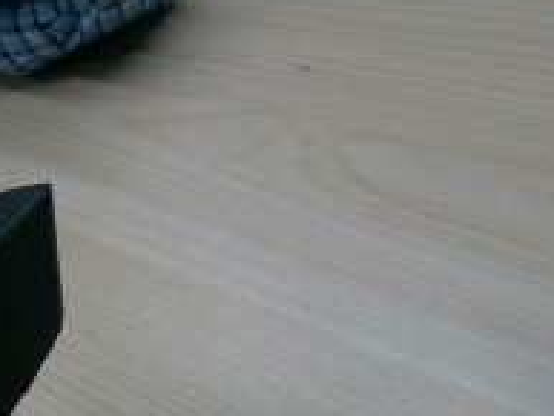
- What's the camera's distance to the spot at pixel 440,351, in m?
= 0.146
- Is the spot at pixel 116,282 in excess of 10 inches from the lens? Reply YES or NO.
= NO.
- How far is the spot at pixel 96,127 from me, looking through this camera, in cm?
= 24.0
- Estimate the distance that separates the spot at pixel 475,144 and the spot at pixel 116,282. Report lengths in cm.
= 11.8
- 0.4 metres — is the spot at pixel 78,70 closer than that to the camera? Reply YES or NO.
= YES.
